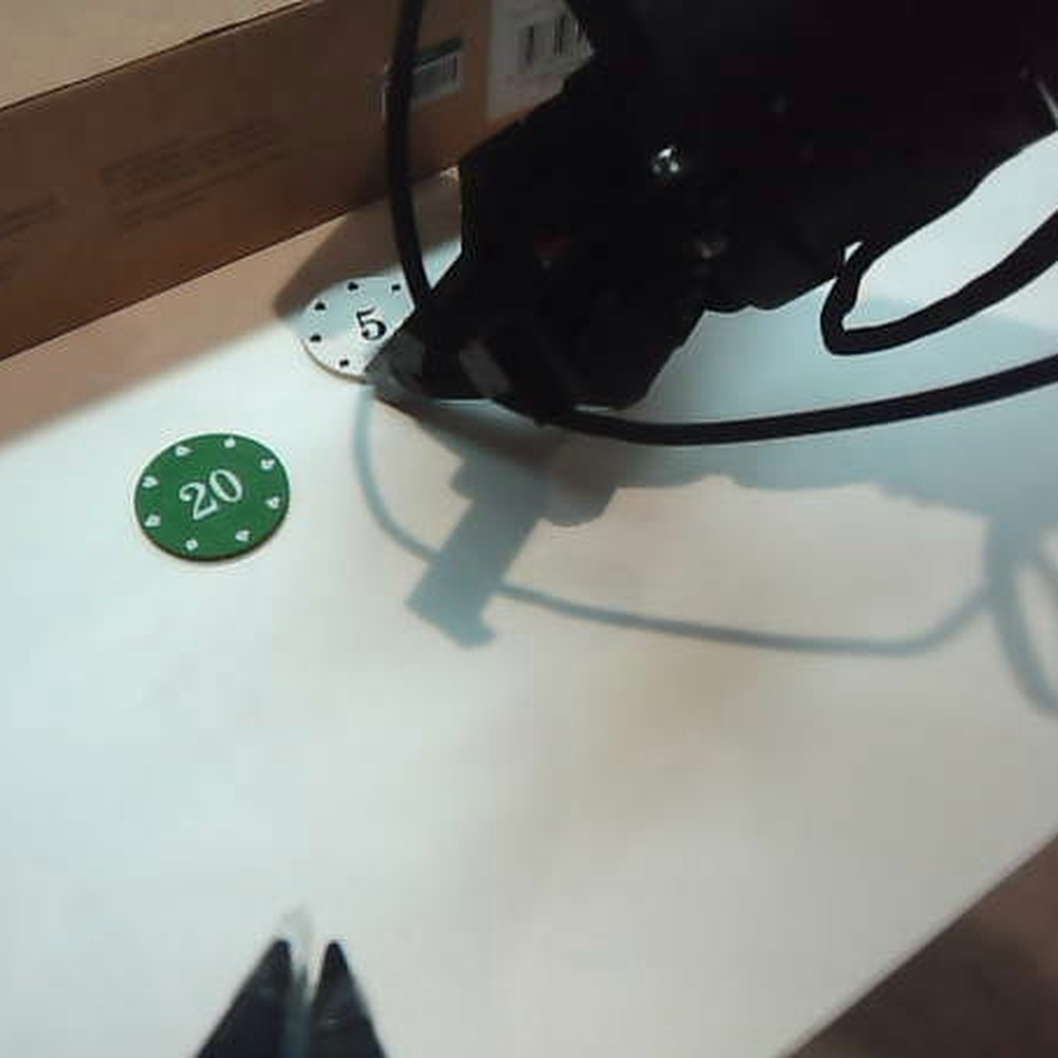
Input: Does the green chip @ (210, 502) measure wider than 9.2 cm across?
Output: Nope
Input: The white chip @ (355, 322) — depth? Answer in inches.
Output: 11.7 in
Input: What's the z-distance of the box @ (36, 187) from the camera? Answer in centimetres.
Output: 26.0 cm
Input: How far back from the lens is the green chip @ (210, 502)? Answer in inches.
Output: 10.3 in
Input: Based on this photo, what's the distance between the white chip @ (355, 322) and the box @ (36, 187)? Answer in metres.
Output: 0.088 m
